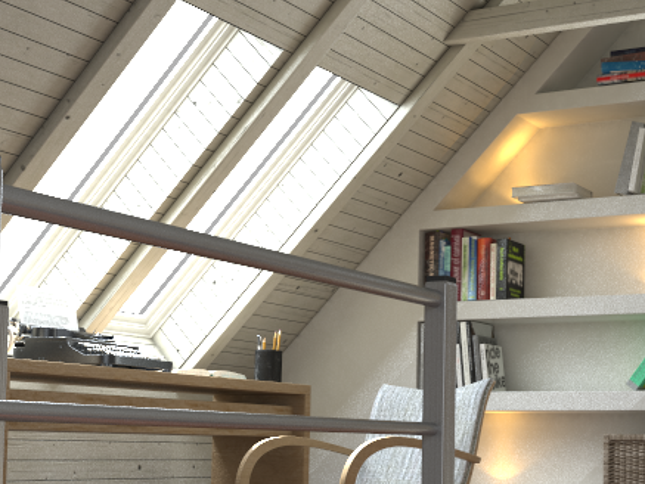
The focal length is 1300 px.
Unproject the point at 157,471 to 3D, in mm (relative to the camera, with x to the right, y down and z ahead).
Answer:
(-560, 784, 4479)

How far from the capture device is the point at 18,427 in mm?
3317

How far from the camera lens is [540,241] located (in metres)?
4.65

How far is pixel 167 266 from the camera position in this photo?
15.1ft

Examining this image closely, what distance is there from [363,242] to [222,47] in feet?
3.71

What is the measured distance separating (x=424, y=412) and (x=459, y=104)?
2.88 m

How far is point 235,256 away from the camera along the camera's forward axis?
1.32m

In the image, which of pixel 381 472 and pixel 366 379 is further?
pixel 366 379

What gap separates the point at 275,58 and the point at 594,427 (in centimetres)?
172

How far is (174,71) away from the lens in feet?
12.6

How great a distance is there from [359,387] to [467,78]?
1187 millimetres

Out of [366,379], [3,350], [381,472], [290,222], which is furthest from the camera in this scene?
[366,379]

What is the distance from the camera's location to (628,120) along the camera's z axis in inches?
178

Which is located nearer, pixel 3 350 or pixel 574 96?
pixel 3 350

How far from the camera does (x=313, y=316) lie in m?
4.89

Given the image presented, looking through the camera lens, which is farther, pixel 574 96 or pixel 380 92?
pixel 574 96

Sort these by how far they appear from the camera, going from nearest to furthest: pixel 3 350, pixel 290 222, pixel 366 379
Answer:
1. pixel 3 350
2. pixel 290 222
3. pixel 366 379

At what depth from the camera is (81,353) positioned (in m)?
3.57

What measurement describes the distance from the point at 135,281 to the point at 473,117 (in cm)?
134

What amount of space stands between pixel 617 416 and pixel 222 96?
1.74 metres

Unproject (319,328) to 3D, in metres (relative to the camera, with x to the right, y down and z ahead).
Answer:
(-0.01, 0.32, 4.88)

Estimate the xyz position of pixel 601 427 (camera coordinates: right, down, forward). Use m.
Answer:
(0.97, 0.64, 4.41)

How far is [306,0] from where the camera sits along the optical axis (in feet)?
11.9
